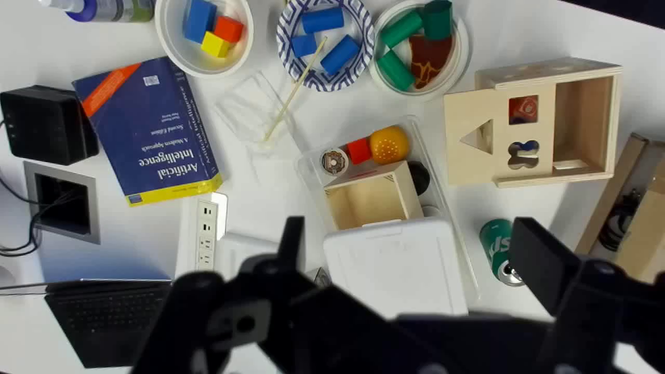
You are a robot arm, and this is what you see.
Q1. Estimate how far the wooden stirrer at (291, 97) lies from the spot at (624, 101) in the physical scene. In m, please.
A1. 0.514 m

Q2. The spot at (329, 37) to the spot at (94, 343), how far (m)?
A2. 0.863 m

Q3. Estimate, in the real 3D scene, the distance from the spot at (623, 172) to the spot at (408, 285). In m, please.
A3. 0.387 m

Q4. Please report the distance between the lens and the wooden stirrer at (291, 97). In m, please.
A4. 0.626 m

Q5. Find the real distance, not the image one, between the spot at (350, 129) and the spot at (27, 120). In m, please.
A5. 0.531 m

Q6. Determine whether the spot at (350, 129) is located at a distance greater than 0.3 m from the camera.
A6. yep

